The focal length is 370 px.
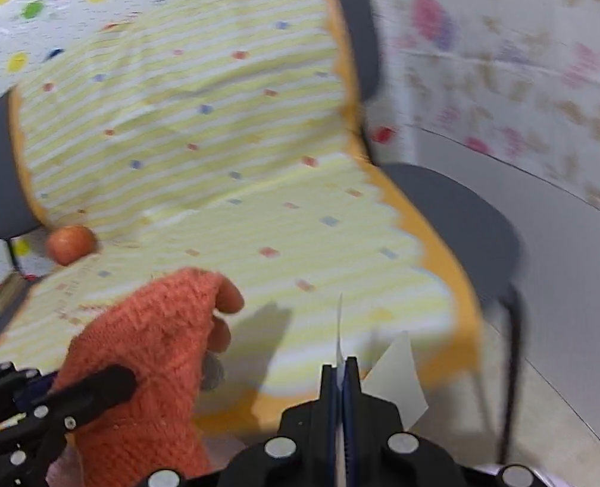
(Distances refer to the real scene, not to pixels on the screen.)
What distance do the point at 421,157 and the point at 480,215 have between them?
22.37 inches

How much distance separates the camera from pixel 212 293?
0.173 m

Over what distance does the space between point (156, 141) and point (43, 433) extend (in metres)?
0.495

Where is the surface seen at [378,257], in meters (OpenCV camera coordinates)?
(0.070, 0.012, 0.321)

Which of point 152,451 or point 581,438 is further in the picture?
point 581,438

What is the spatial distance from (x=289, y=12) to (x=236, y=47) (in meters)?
0.097

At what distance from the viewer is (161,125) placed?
1.684ft

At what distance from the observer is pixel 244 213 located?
1.617 feet

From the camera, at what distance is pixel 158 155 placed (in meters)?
0.535

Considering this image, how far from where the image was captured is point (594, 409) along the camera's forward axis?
0.461m

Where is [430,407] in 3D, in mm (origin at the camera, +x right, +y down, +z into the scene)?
(257, 325, 646)

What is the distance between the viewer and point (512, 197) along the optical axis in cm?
58.7

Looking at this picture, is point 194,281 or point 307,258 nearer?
point 194,281

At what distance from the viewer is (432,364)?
0.812ft

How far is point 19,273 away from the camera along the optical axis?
0.542m

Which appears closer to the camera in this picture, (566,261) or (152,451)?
(152,451)

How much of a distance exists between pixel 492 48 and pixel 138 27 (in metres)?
0.571

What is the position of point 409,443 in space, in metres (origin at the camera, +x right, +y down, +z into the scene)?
(0.024, 0.045, 0.071)

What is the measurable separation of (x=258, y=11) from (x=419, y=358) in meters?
0.527

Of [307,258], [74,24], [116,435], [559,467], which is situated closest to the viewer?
[116,435]

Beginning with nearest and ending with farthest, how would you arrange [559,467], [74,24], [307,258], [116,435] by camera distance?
1. [116,435]
2. [307,258]
3. [559,467]
4. [74,24]

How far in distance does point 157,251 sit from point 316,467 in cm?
41.4

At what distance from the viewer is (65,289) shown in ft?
1.456
